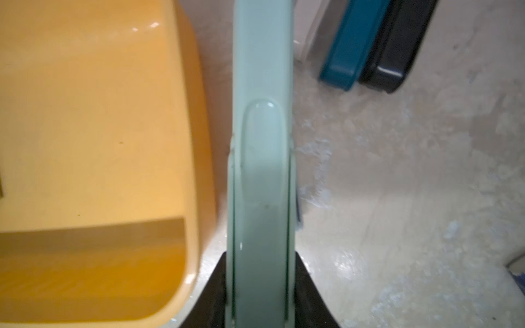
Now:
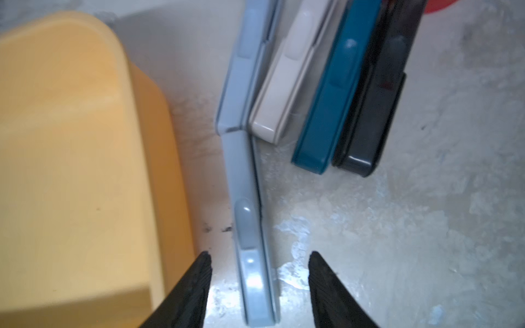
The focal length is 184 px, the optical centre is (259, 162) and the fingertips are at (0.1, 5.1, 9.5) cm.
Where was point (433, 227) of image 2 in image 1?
[456, 147]
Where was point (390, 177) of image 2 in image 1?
[416, 99]
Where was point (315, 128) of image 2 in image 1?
[346, 39]
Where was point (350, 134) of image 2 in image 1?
[382, 44]
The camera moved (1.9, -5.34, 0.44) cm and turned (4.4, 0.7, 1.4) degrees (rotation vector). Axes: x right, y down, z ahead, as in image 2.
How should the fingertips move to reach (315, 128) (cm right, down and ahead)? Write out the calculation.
Match in image 1: (346, 39)
Lens distortion: small
With the camera's turn undone = (346, 39) rotated by (-4.4, -0.7, -1.4) degrees = (337, 57)
Disparity in y = 57 - 128 = -71 px
Pixels from centre = 57 - 162 = -105 px
Depth = (focal length * move down - pixels from centre * move ahead) / disparity = (184 * (-5.34) - (-105) * 0.44) / (-71) = (-982.56 - (-46.2)) / (-71) = -936.36 / (-71) = 13.2 cm
Right of the camera = (x - centre x) * depth / focal length = (315 - 259) * 13.2 / 184 = 4.0 cm
Down from the camera = (y - centre y) * depth / focal length = (128 - 162) * 13.2 / 184 = -2.4 cm
Offset = (right, down, depth) - fingertips = (4.0, -2.4, 13.2) - (0.1, 5.1, 9.5) = (3.9, -7.5, 3.7) cm
Between the fingers? no
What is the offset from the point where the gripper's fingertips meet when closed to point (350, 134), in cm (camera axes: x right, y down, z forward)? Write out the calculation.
Match in image 1: (382, 44)
Lens distortion: small
With the camera's turn undone = (382, 44) rotated by (-4.4, -0.7, -1.4) degrees = (371, 61)
Disparity in y = 61 - 134 = -73 px
Pixels from centre = 61 - 162 = -101 px
Depth = (focal length * move down - pixels from centre * move ahead) / disparity = (184 * (-5.34) - (-101) * 0.44) / (-73) = (-982.56 - (-44.44)) / (-73) = -938.12 / (-73) = 12.9 cm
Right of the camera ~ 6.4 cm
Down from the camera ~ -1.8 cm
Offset = (right, down, depth) - fingertips = (6.4, -1.8, 12.9) - (0.1, 5.1, 9.5) = (6.3, -6.9, 3.4) cm
Between the fingers? no
